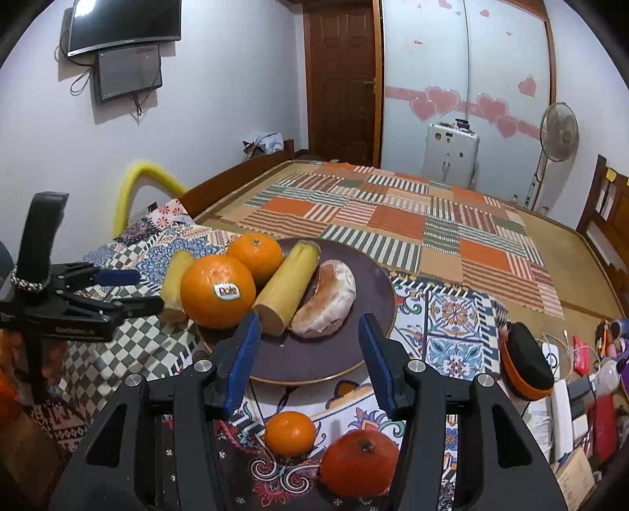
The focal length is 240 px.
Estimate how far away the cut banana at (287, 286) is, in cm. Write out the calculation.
Physical span ~ 3.4 cm
Endpoints: (270, 278), (304, 294)
Span in the image = sqrt((304 - 270)**2 + (294 - 278)**2) = 38 px
Depth = focal length * physical span / span in the image = 240 * 3.4 / 38 = 21.5 cm
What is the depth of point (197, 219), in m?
0.815
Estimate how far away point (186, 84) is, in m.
1.108
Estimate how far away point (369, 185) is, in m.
1.012
